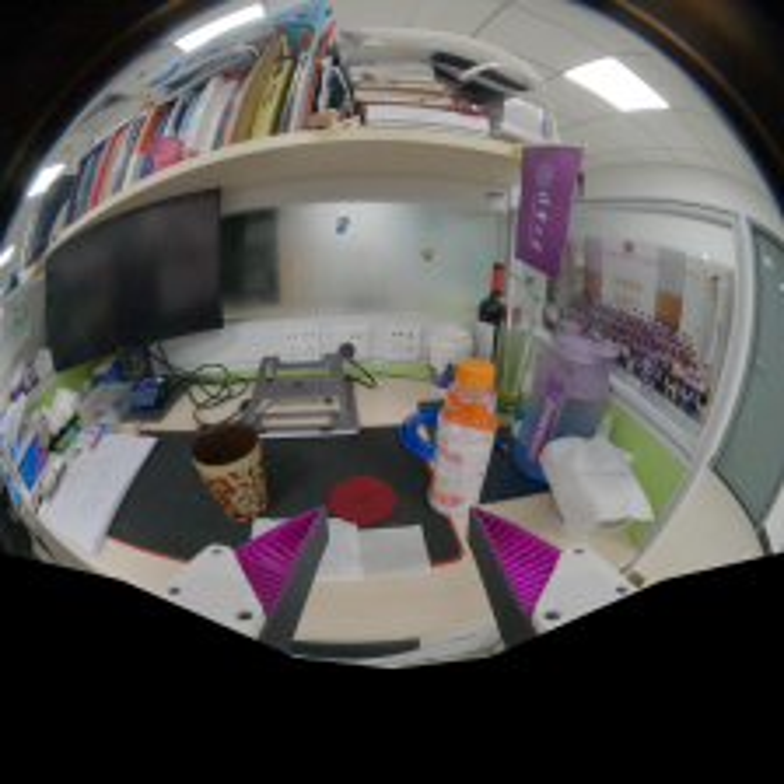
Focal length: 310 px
Question: the small plastic bottle at 467,421, width
Answer in centimeters.
Answer: Probably around 5.4 centimetres.

Question: Can you see whether the small plastic bottle at 467,421 or the black monitor at 152,274 is farther from the camera?
Answer: The black monitor, I'd say.

Question: Could you figure out which of the orange cap at 477,372 and the brown patterned cup at 225,446 is farther away?
Answer: It would be the brown patterned cup.

